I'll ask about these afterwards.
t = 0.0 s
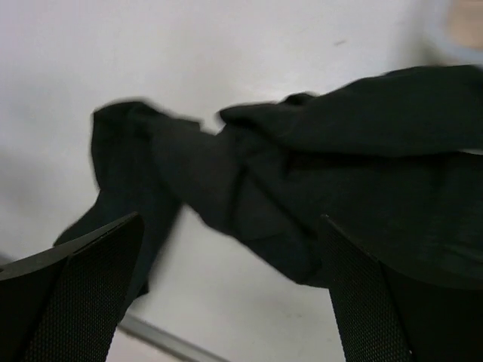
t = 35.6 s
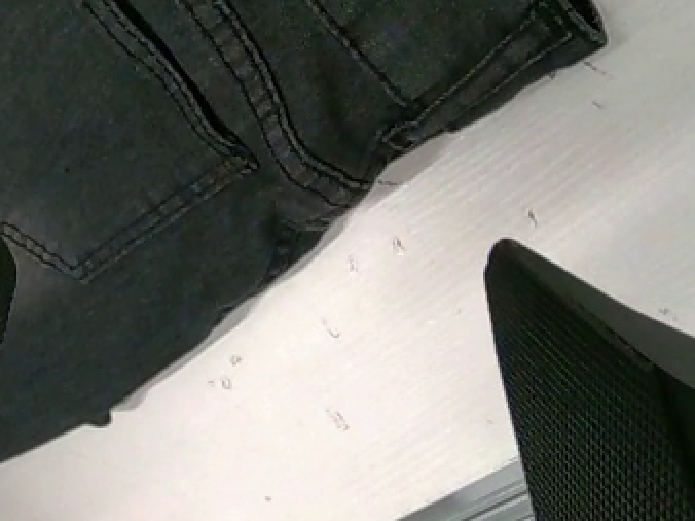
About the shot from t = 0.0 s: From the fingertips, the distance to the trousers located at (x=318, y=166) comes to 228 mm.
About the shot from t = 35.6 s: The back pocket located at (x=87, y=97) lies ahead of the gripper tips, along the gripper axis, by 115 mm.
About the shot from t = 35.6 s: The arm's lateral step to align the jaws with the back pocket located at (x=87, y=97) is 63 mm left.
